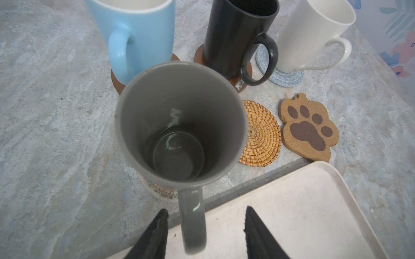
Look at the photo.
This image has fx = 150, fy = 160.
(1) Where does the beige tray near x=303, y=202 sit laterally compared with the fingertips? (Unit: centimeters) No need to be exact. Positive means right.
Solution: +14
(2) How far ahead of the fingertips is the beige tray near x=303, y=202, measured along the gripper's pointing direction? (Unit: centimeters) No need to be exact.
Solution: 8
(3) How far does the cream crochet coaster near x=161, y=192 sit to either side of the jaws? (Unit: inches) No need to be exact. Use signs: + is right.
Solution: -2
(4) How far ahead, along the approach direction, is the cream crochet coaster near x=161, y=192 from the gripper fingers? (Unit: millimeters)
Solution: 65
